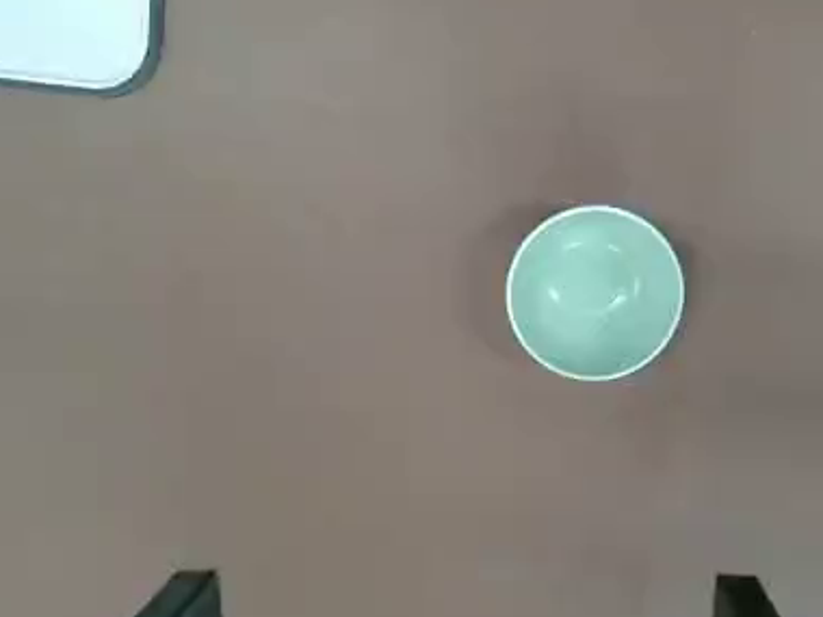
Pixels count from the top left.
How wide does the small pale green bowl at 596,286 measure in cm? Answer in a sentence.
The span of the small pale green bowl at 596,286 from edge to edge is 12.1 cm.

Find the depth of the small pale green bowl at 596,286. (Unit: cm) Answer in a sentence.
The depth of the small pale green bowl at 596,286 is 61.0 cm.

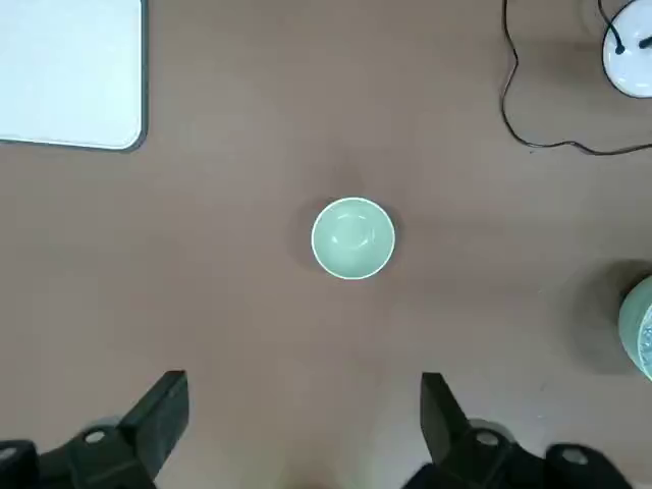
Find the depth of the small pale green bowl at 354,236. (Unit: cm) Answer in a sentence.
The depth of the small pale green bowl at 354,236 is 61.1 cm.

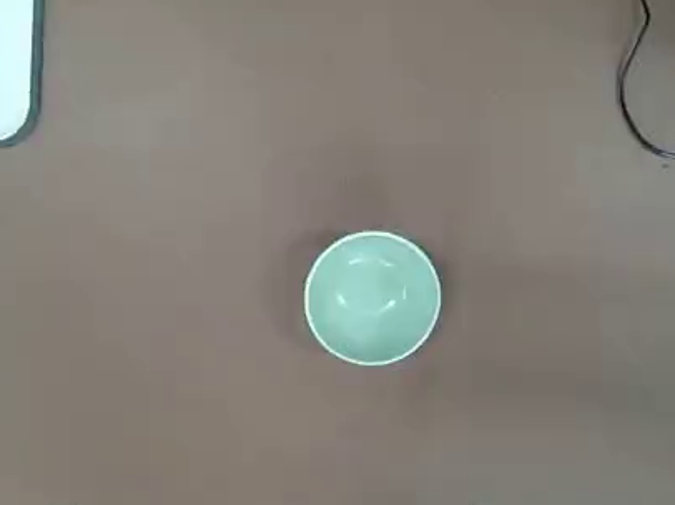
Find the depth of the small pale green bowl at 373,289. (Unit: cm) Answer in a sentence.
The depth of the small pale green bowl at 373,289 is 61.0 cm.

